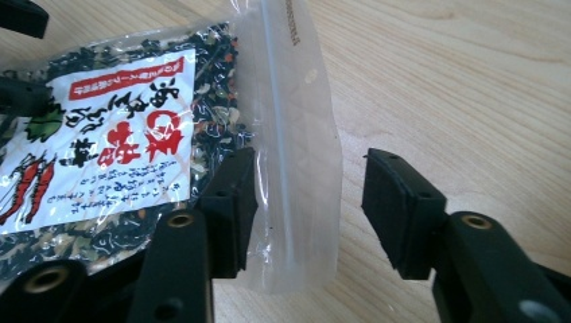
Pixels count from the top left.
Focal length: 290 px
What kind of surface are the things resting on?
A light wood-grain surface
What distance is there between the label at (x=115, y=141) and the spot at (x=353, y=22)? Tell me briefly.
distance from the label at (x=115, y=141) to the spot at (x=353, y=22) is roughly 165 mm
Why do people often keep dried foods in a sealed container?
To keep moisture out
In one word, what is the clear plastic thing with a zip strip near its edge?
Bag
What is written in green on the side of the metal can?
There's no can, only a plastic bag.
